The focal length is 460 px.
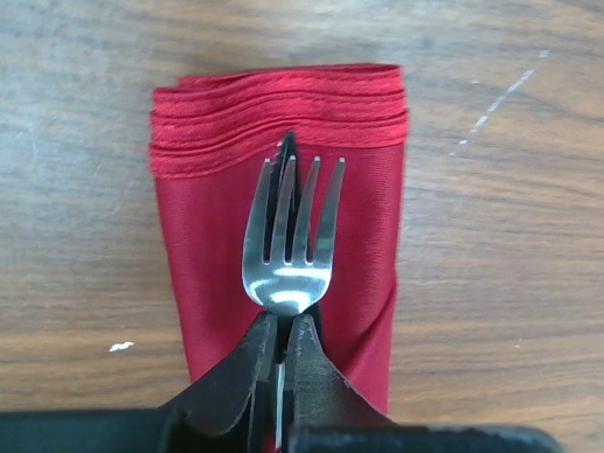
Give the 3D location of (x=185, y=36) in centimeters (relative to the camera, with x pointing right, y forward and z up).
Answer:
(-3.3, 13.1, 5.4)

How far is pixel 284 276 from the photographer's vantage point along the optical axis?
0.123 m

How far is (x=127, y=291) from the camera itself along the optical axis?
0.161 meters

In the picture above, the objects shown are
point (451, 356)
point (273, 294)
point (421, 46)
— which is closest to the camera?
point (273, 294)

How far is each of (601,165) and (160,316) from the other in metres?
0.178

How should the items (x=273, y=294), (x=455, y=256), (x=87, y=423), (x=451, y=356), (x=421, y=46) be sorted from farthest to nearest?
(x=451, y=356)
(x=455, y=256)
(x=421, y=46)
(x=273, y=294)
(x=87, y=423)

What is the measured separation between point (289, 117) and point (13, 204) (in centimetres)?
9.0

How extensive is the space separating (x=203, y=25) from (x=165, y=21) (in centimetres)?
1.0

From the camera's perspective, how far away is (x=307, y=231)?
0.125 m

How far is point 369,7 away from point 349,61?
16 mm

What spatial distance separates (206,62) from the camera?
13.5cm

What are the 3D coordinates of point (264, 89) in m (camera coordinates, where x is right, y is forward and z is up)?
(-0.011, 0.133, 0.039)

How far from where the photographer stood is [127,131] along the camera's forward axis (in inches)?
5.48

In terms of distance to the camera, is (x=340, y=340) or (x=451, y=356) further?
(x=451, y=356)

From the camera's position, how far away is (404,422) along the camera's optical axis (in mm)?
218

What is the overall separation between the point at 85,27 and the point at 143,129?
30 mm

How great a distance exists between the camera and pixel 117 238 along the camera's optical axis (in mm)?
153

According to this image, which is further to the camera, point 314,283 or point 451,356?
point 451,356

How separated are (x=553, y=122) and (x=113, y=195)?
0.154m

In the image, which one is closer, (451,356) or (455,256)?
(455,256)

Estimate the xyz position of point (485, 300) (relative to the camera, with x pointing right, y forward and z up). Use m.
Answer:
(0.079, 0.193, -0.032)

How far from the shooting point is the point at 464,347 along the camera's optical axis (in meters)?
0.203

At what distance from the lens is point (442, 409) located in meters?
0.219
